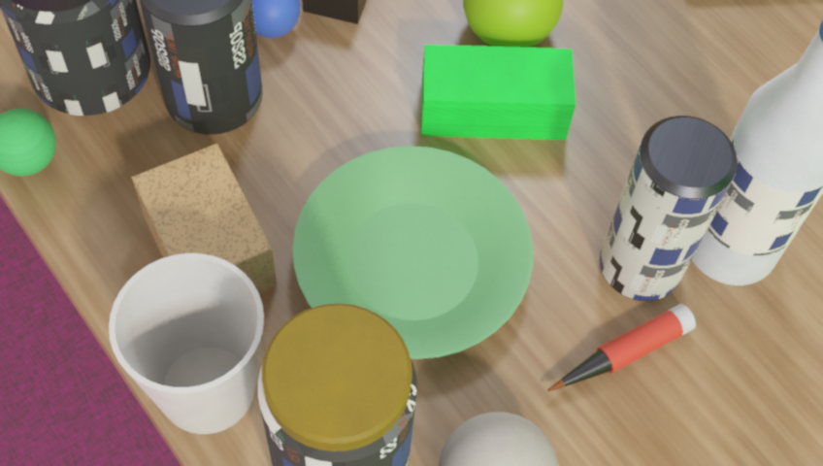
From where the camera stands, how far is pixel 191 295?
678 millimetres

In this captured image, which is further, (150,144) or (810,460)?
(150,144)

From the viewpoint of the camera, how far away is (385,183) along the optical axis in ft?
2.54

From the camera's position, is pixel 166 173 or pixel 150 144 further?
pixel 150 144

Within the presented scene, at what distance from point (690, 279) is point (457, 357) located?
0.16m

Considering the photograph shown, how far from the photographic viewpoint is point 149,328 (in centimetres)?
67.7

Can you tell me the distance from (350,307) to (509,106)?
243mm

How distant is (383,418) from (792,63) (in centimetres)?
45.3

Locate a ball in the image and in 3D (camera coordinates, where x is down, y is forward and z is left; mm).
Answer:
[25, 142], at (-56, 749, 239)

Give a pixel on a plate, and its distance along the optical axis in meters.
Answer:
(416, 247), 0.762 meters

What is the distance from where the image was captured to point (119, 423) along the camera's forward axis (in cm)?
166.1

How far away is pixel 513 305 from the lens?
0.73 metres

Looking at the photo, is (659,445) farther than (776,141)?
Yes

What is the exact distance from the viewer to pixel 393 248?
76.1 centimetres

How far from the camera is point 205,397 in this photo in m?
0.63

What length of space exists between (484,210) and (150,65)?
254 mm

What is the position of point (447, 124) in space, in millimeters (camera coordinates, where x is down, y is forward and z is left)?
(-71, 796, -24)

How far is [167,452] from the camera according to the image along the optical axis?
64.70 inches

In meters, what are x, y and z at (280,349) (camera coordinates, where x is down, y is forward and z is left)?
(0.055, 0.572, 0.062)
